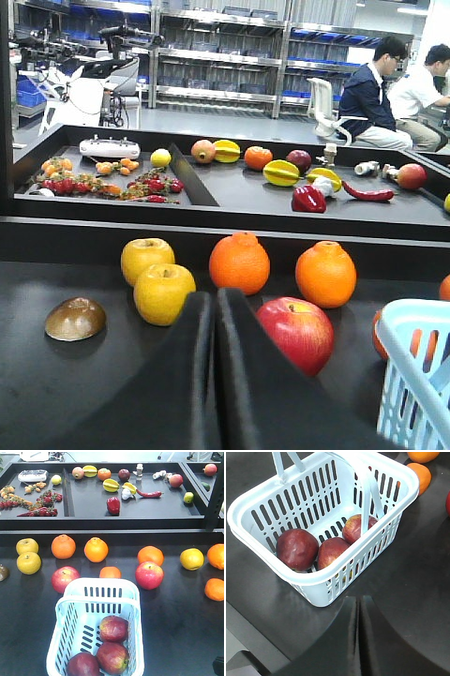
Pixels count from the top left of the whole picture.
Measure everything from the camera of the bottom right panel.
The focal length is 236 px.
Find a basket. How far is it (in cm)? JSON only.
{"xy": [320, 578], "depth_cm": 28.2}
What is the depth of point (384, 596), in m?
0.417
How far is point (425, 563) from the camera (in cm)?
46.1
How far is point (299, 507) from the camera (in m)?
0.437
